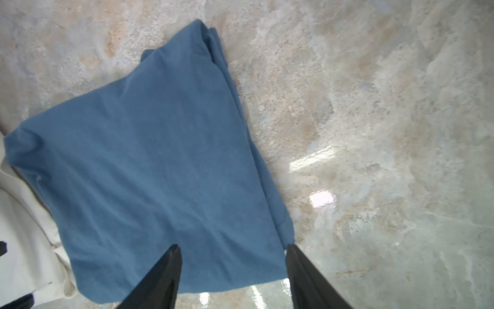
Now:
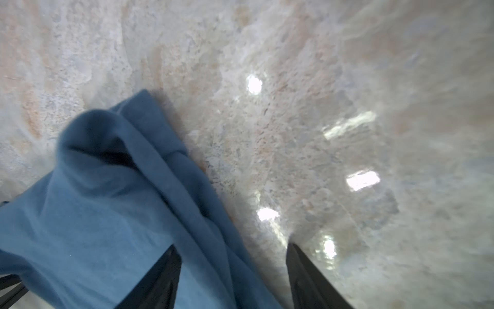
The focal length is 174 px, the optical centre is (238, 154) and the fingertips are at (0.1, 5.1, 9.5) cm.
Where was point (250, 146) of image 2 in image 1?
[265, 72]
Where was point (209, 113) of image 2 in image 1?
[245, 51]
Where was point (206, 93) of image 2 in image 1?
[246, 40]
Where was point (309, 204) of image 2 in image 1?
[292, 109]
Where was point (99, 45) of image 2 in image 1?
[189, 4]
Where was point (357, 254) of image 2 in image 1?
[314, 141]
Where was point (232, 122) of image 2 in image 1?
[258, 57]
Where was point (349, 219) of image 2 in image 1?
[311, 117]
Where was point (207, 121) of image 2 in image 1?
[244, 56]
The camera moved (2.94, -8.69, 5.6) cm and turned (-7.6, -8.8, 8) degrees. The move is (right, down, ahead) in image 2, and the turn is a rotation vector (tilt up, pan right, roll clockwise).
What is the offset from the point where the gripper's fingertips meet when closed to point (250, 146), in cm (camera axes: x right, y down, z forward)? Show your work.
Same point in image 1: (265, 72)
Lens distortion: small, but non-square pixels can throw off triangulation
Depth by eye ≈ 8.0 cm
Right of the camera = (x - centre x) · depth / focal length = (250 - 238) · 8.0 / 174 = 0.6 cm
Down from the camera = (y - centre y) · depth / focal length = (146 - 154) · 8.0 / 174 = -0.4 cm
From the fingertips = (right, down, depth) - fingertips = (0.6, -0.4, 8.0) - (0.1, 5.1, 9.5) = (0.5, -5.5, -1.5) cm
Would the fingertips close on that exact spot? no
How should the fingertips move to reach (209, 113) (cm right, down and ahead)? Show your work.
Same point in image 1: (245, 51)
Lens distortion: small, but non-square pixels can throw off triangulation
Depth by eye ≈ 8.1 cm
Right of the camera = (x - centre x) · depth / focal length = (209 - 238) · 8.1 / 174 = -1.3 cm
Down from the camera = (y - centre y) · depth / focal length = (113 - 154) · 8.1 / 174 = -1.9 cm
From the fingertips = (right, down, depth) - fingertips = (-1.3, -1.9, 8.1) - (0.1, 5.1, 9.5) = (-1.4, -7.0, -1.4) cm
Would the fingertips close on that exact spot? no
